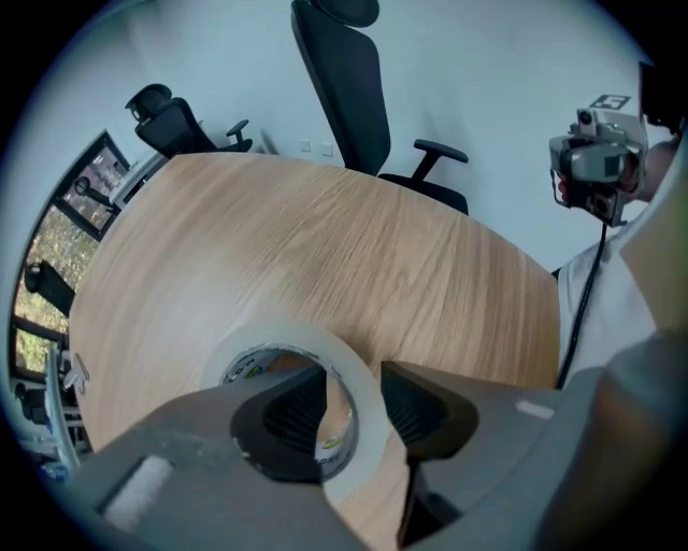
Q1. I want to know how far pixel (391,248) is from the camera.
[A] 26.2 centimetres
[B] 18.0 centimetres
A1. B

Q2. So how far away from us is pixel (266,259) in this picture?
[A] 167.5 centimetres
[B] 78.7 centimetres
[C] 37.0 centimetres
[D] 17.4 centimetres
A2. D

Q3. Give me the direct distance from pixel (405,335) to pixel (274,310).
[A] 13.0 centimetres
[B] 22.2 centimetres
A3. A

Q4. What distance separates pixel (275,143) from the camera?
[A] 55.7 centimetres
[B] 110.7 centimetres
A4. B

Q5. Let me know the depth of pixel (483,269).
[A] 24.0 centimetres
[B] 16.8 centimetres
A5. B

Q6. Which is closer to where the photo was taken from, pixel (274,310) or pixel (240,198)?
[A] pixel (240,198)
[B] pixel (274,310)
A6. B

